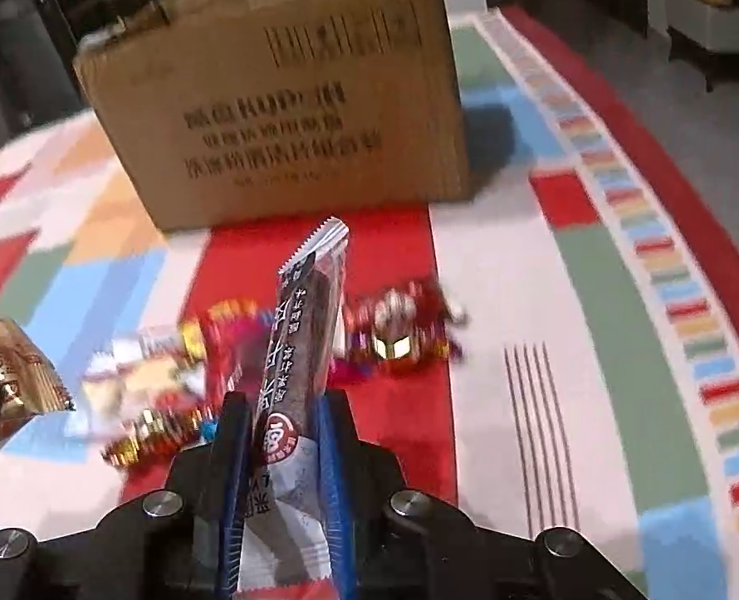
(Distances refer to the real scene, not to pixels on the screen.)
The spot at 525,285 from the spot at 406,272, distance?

Somewhere around 6.8cm.

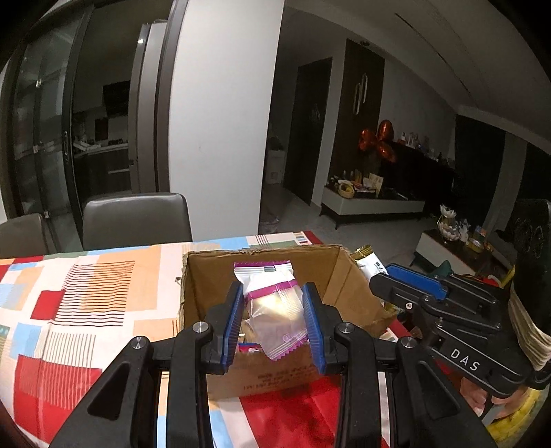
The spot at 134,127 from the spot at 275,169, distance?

Somewhere around 262.0cm.

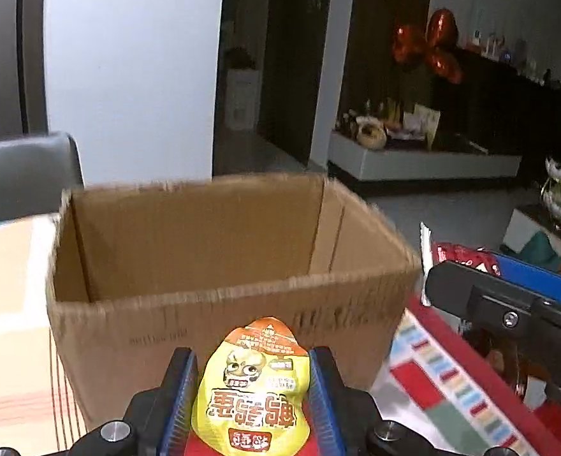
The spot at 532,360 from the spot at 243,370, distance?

Somewhere around 9.2cm.

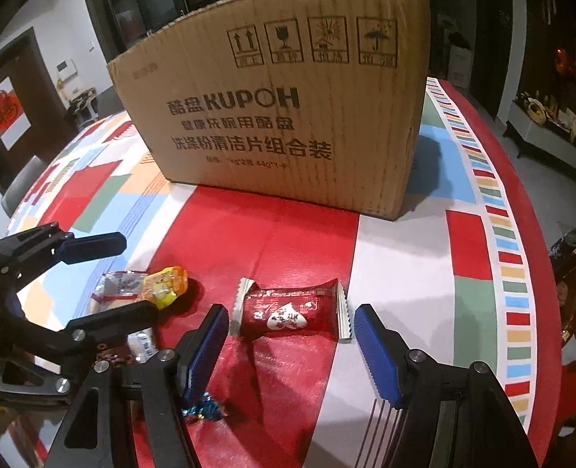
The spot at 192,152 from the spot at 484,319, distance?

Somewhere around 25.1cm.

